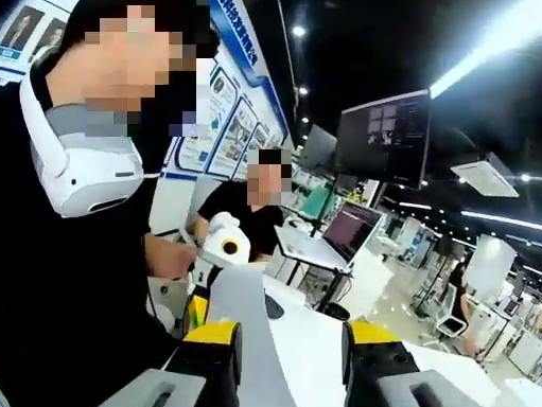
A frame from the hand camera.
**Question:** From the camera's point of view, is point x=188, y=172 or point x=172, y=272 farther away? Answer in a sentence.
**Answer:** Point x=188, y=172 is the more distant one.

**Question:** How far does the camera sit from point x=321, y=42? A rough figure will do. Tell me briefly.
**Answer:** About 2.2 metres.

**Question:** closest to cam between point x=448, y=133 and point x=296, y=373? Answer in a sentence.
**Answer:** Point x=296, y=373 is closest.

